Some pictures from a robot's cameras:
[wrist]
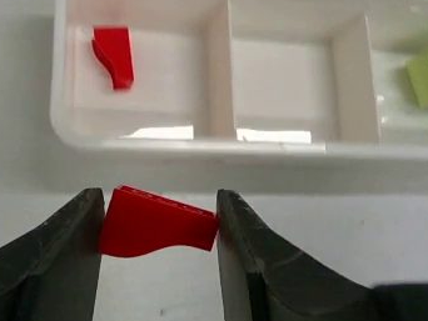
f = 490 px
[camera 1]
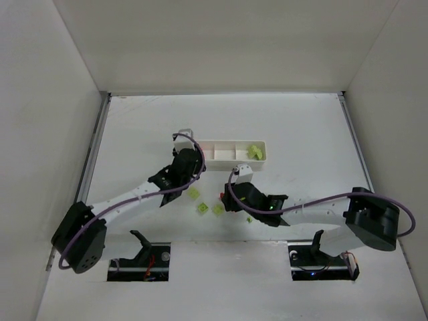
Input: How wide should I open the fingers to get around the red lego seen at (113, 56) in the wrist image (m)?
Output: 0.018 m
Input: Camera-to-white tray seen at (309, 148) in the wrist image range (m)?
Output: 0.235 m
